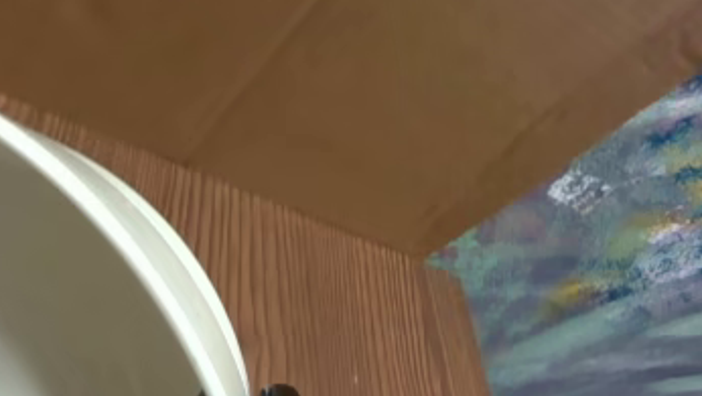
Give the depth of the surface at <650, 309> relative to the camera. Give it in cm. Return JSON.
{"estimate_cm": 63.3}

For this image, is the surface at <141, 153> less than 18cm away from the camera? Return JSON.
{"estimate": false}

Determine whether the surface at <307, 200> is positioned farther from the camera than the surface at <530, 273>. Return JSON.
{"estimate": false}

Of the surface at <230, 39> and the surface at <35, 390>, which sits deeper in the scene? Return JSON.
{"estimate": "surface at <230, 39>"}

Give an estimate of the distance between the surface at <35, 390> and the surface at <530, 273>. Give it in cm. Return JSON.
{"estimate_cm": 50.0}

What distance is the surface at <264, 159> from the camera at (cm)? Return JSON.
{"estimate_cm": 43.6}

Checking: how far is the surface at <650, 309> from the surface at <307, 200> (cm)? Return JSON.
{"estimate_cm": 35.0}

